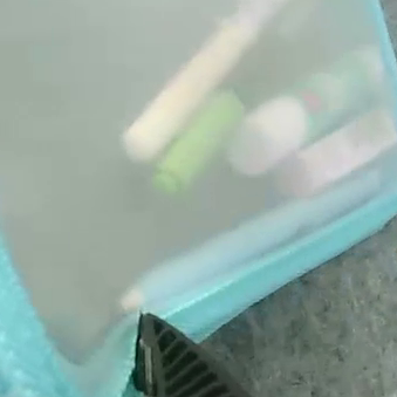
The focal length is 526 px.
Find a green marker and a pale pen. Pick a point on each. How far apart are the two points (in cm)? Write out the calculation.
Green marker: pixel (202, 140), depth ≈ 18.5 cm
Pale pen: pixel (202, 75), depth ≈ 18.5 cm
Difference in the image plane ≈ 2.3 cm
Depth difference = 18.5 - 18.5 = 0.0 cm
Straight-line distance = √(difference in the image plane² + depth difference²) = √(2.3² + 0.0²) = 2.3 cm
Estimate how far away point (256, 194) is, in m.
0.190
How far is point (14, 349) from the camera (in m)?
0.091
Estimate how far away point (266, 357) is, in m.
0.204
